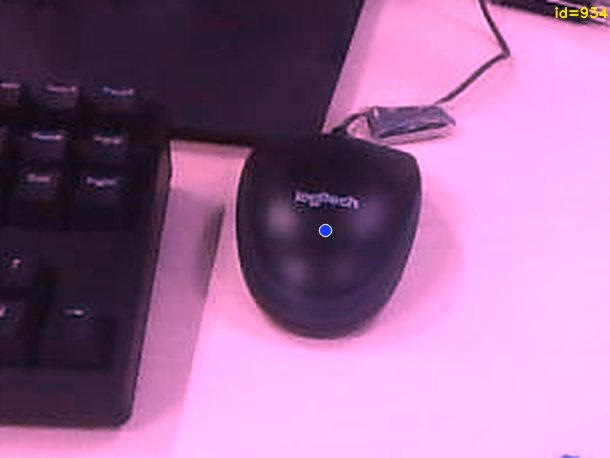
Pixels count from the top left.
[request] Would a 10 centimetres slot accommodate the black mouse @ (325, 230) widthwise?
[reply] Yes.
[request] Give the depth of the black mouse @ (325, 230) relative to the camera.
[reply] 31.8 centimetres.
